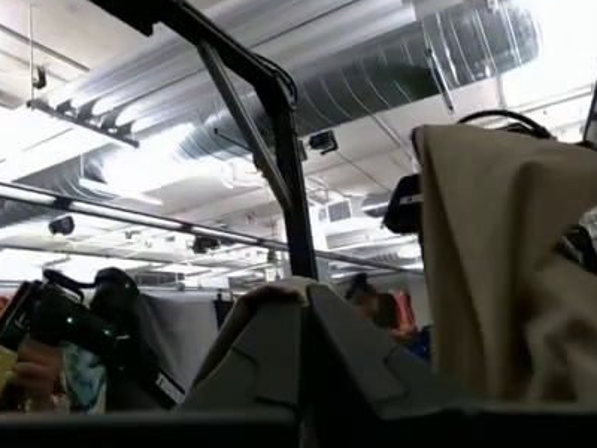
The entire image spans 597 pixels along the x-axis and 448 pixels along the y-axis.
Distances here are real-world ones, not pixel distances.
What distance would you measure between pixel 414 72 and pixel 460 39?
265mm

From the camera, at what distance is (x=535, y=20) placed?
91.92 inches

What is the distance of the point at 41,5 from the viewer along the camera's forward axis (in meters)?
2.516

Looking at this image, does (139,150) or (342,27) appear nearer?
(342,27)

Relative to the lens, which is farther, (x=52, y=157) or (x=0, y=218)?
(x=0, y=218)

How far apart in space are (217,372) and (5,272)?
18.780 feet

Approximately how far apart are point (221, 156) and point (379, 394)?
10.690 ft

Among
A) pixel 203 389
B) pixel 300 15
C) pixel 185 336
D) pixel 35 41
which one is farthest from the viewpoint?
pixel 185 336

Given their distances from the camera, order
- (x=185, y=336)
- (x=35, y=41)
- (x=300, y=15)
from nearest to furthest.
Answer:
(x=300, y=15) < (x=35, y=41) < (x=185, y=336)

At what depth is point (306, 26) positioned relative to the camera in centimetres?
226.2

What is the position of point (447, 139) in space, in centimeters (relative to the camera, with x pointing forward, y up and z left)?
(40.6, 6.8, -11.9)

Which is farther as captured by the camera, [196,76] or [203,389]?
[196,76]

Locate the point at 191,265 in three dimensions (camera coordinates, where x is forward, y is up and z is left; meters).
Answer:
(5.479, -0.473, 1.237)

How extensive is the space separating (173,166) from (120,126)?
575 mm

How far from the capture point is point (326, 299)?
94 mm

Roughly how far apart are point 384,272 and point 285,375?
560.6 cm

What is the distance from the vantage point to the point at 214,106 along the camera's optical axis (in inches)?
112.61

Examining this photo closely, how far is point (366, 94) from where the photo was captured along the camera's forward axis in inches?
105.69

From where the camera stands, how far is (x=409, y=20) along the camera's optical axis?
2281mm

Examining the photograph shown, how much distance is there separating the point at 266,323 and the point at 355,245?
5.555 meters

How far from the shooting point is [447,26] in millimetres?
2319

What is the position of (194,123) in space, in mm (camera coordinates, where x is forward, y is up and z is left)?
(3058, 645, 669)

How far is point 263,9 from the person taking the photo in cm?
214.1
